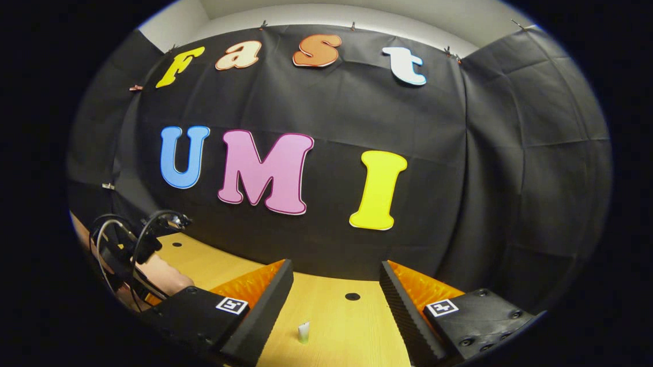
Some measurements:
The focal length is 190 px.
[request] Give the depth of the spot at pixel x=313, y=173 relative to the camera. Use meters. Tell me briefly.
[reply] 0.620 metres.
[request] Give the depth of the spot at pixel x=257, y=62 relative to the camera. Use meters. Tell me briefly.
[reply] 0.610 metres.
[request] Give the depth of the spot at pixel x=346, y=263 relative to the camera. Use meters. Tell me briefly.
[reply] 0.659 metres.
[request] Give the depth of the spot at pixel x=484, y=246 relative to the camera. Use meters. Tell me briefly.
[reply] 0.474 metres.
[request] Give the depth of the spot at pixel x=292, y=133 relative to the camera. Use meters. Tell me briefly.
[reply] 0.614 metres.
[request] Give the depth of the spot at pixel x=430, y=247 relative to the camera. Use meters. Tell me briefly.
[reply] 0.634 metres.
